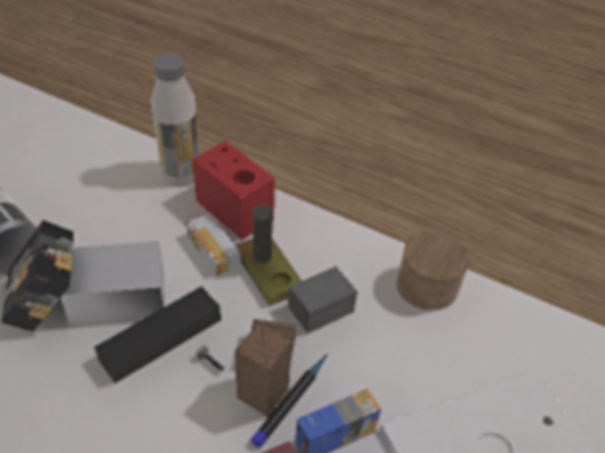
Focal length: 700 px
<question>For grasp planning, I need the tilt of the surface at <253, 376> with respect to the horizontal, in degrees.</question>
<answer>90°</answer>
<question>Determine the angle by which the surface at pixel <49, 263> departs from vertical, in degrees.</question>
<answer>53°</answer>
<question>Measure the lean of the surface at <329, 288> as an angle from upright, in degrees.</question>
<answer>89°</answer>
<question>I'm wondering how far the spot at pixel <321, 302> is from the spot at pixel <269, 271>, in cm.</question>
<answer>8 cm</answer>
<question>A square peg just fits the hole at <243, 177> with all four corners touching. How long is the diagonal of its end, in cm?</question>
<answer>2 cm</answer>
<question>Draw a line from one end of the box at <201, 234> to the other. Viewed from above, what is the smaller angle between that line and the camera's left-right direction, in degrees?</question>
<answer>57°</answer>
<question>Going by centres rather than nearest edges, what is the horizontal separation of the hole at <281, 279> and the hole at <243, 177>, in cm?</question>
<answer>10 cm</answer>
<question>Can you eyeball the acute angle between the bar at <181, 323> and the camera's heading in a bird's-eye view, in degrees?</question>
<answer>47°</answer>
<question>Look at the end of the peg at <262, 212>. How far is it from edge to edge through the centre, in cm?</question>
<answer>2 cm</answer>
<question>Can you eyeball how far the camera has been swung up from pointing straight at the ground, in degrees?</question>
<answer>44°</answer>
